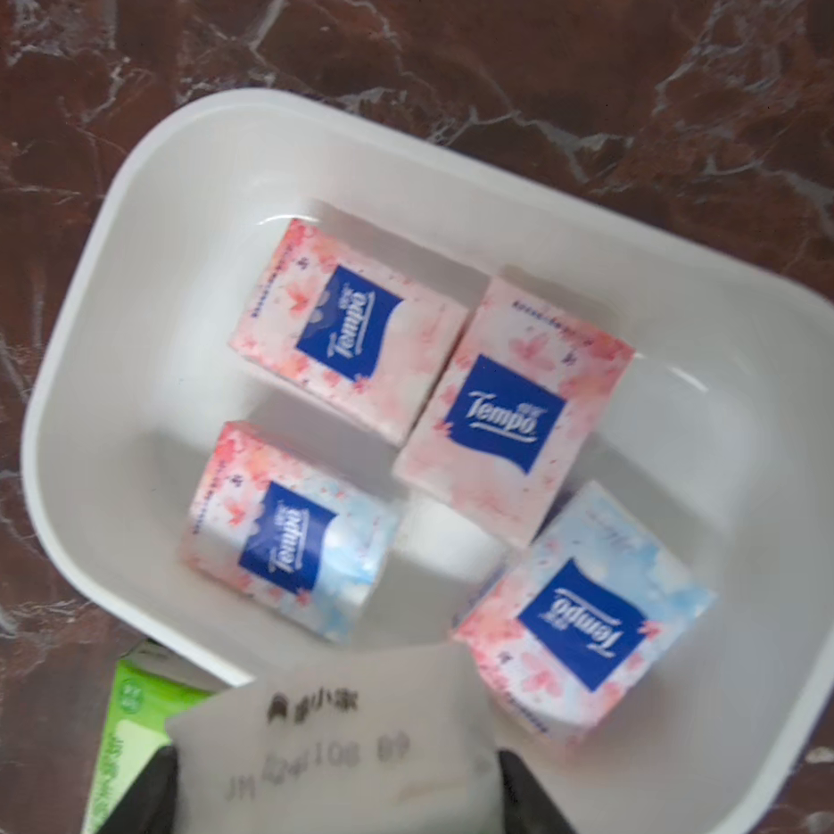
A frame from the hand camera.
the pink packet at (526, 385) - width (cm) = 5
